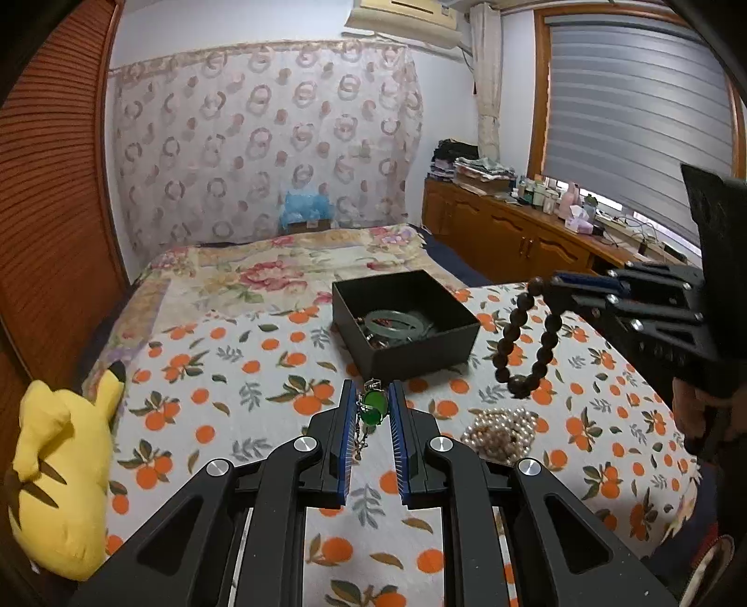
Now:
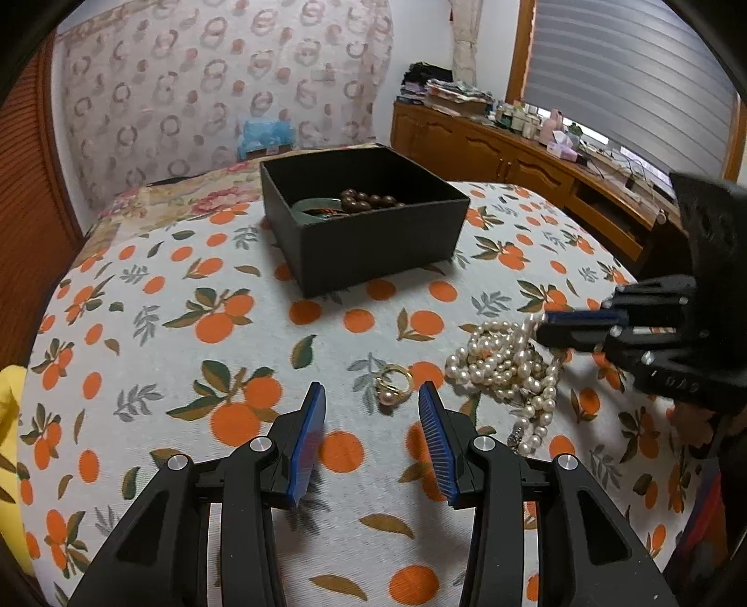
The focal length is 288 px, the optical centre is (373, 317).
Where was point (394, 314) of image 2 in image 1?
[426, 402]
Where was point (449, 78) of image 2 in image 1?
[475, 154]
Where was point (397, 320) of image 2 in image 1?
[428, 406]
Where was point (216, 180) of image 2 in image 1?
[262, 251]
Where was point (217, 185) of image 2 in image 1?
[263, 256]
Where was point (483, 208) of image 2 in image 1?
[496, 312]
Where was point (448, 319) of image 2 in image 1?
[462, 405]
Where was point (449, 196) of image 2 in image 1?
[467, 321]
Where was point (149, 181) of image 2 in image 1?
[195, 239]
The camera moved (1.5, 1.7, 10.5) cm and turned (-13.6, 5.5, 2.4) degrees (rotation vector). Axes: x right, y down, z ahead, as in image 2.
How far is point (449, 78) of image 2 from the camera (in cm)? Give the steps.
Same point in image 1: (475, 154)
Lens distortion: too large to triangulate
Depth by eye ≈ 148.5 cm
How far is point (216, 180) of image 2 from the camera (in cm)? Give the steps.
Same point in image 1: (262, 251)
Lens distortion: too large to triangulate
Depth by eye ≈ 99.1 cm
